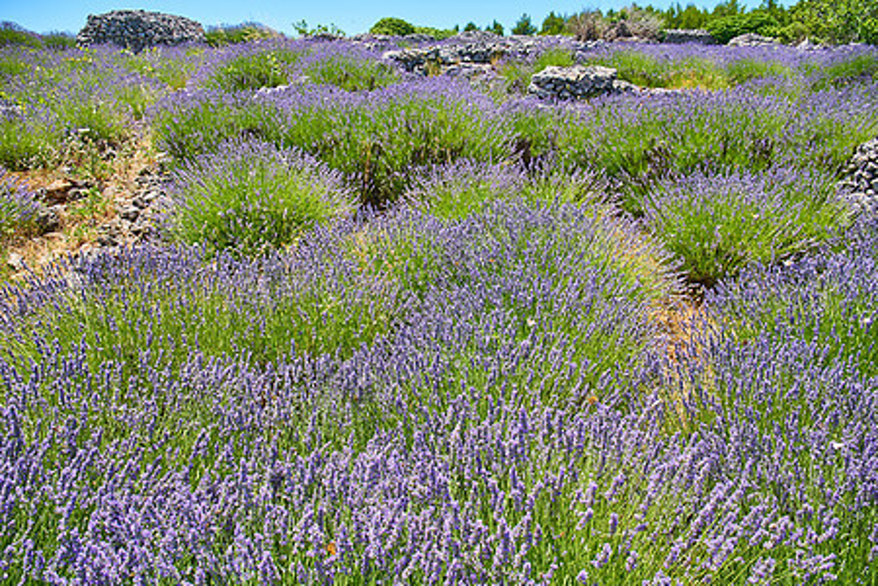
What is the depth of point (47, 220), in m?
4.379
